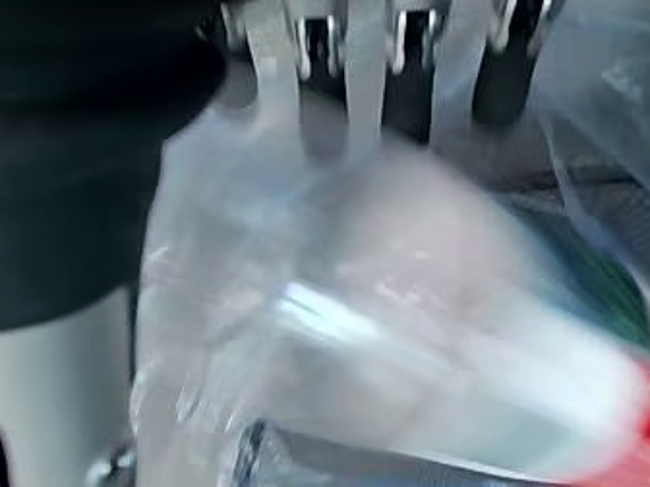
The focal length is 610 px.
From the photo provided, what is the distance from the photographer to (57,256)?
0.064 meters

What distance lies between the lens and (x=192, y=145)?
140 millimetres

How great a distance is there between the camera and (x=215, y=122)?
13.6cm

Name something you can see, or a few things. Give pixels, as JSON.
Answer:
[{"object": "plastic bag", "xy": [631, 51]}]

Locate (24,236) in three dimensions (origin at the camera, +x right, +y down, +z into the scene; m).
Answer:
(-0.031, -0.001, 0.062)

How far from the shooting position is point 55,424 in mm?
70

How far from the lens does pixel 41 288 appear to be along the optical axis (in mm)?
63

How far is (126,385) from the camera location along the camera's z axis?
77 mm

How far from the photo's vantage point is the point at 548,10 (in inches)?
5.19

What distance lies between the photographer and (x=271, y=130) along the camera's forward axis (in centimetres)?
13.5

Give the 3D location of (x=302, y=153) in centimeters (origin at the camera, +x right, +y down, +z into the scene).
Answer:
(-0.5, -2.0, 13.7)
